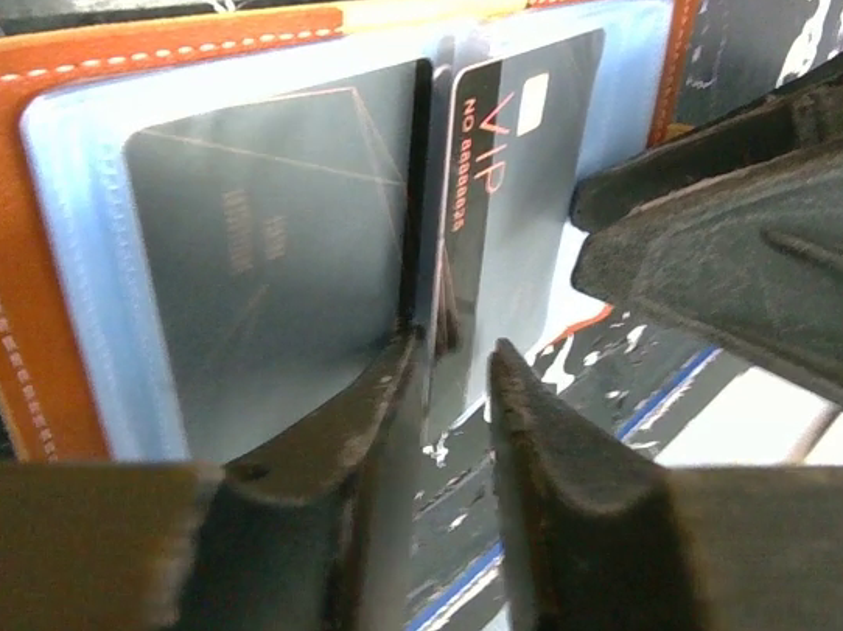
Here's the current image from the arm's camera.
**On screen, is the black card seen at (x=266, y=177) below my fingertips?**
no

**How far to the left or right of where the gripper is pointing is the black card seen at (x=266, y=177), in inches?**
left by 1.1 in

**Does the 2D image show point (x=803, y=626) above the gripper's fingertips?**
no

